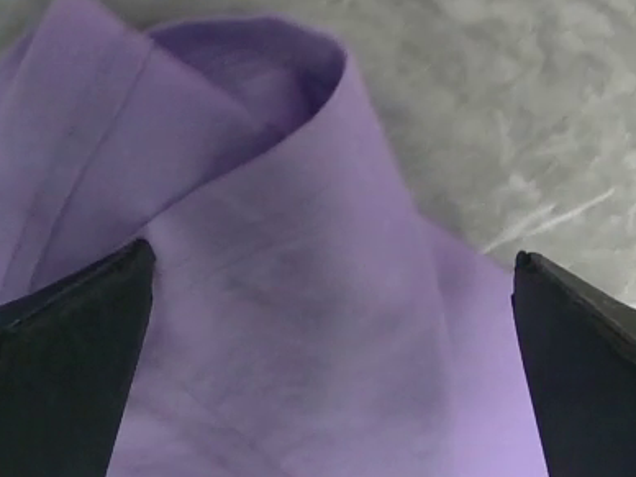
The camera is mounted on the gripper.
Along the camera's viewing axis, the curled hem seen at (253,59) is 15 centimetres out.
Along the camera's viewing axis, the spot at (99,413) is 13 centimetres out.
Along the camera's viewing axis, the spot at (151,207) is 15 centimetres out.
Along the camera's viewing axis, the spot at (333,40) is 14 centimetres out.
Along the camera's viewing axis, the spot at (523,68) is 17 centimetres out.
